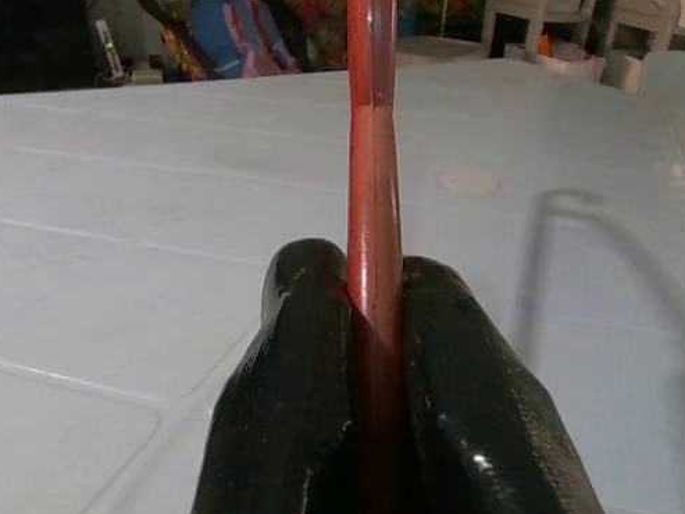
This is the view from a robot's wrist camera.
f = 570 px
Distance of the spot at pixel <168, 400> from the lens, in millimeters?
238 millimeters
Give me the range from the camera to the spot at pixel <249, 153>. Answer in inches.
19 inches
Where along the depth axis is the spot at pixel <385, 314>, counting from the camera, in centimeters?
8 centimeters
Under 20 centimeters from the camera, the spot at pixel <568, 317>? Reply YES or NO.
NO
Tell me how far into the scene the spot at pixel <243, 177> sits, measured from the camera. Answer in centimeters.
45 centimeters
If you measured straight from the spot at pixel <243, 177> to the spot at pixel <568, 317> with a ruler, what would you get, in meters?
0.26 meters
